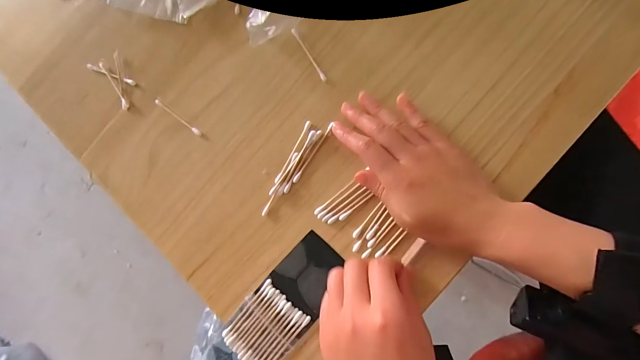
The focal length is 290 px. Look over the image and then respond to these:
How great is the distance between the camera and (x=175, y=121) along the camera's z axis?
1.057 ft

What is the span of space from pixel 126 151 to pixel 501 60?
401 mm

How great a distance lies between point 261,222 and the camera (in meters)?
0.29

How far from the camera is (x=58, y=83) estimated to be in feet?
1.15

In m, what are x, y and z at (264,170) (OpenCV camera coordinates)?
(-0.057, -0.010, 0.299)

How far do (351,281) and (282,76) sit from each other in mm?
215

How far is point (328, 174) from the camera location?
28.9 centimetres

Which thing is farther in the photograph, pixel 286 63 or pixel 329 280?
pixel 286 63

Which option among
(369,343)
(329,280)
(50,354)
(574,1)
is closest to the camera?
(369,343)

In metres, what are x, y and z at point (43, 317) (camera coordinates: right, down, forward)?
(-0.871, 0.434, 0.917)

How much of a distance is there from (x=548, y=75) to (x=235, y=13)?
12.61 inches

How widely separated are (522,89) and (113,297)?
109.7 centimetres

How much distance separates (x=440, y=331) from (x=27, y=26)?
0.93 m

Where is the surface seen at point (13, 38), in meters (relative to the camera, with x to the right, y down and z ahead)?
(-0.373, -0.172, 0.354)

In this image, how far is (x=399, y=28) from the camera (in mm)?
293

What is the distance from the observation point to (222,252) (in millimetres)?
298

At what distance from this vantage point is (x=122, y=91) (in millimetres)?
334

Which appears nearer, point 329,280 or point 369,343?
point 369,343

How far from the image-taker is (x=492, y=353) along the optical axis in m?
0.33

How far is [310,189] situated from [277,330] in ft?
0.45

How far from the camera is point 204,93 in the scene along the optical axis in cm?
31.9

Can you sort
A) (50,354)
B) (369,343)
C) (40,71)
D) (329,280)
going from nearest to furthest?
1. (369,343)
2. (329,280)
3. (40,71)
4. (50,354)
